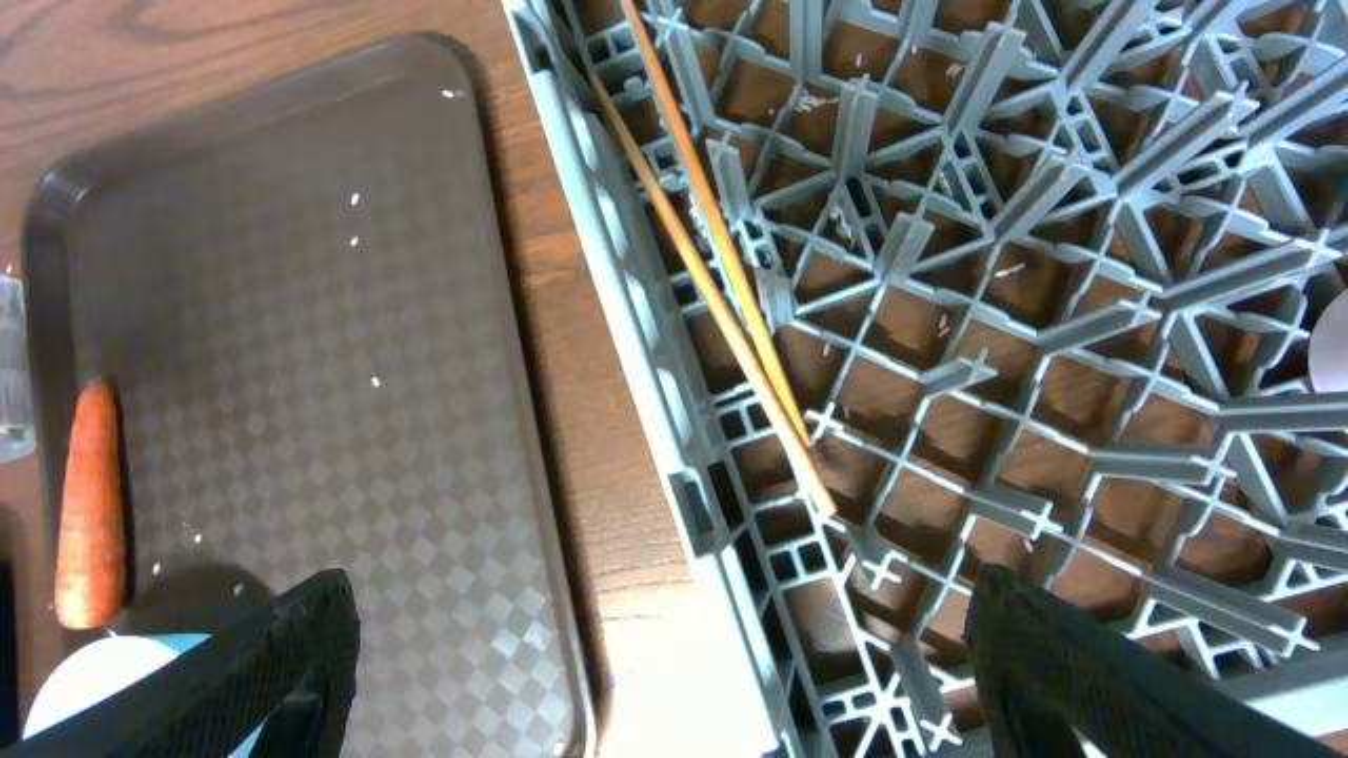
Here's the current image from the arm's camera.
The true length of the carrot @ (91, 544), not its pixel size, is 13.5 cm.
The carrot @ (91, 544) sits 36.9 cm from the camera.
